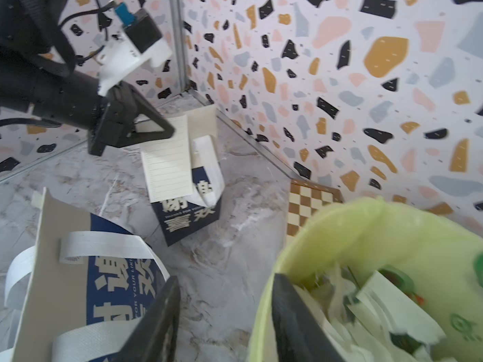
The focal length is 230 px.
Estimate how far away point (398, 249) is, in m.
0.254
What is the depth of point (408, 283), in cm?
26.8
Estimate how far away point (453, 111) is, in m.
0.340
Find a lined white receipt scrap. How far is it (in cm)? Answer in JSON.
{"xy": [165, 155], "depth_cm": 32.0}
